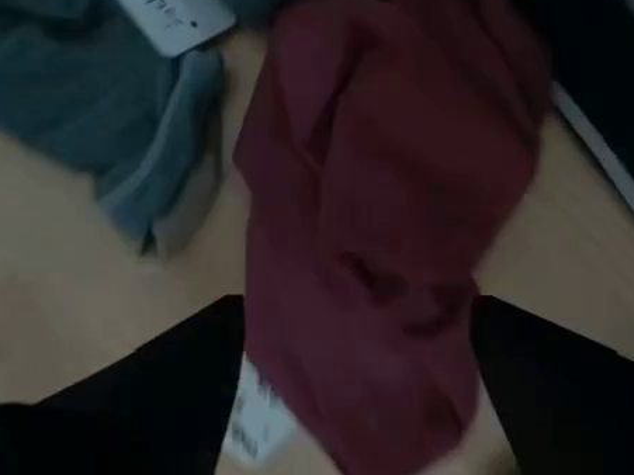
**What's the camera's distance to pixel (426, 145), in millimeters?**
Pixel (426, 145) sits about 171 millimeters away.

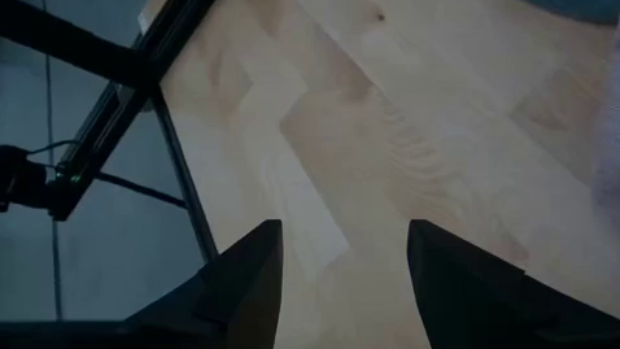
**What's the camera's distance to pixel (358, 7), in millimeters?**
Pixel (358, 7) sits about 345 millimeters away.

